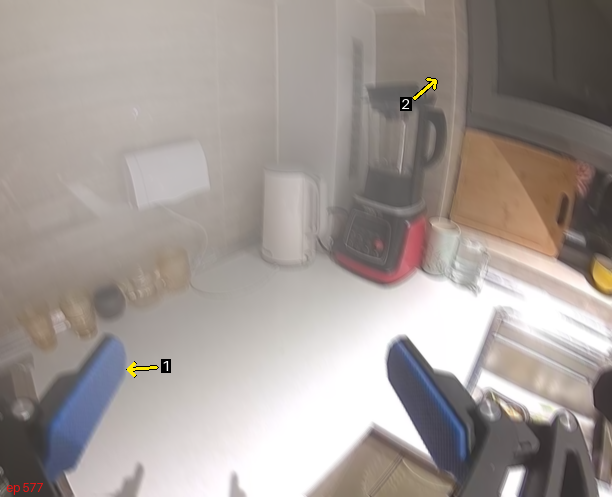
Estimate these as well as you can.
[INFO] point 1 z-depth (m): 0.488
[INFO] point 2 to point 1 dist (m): 0.981
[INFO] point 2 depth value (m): 0.739
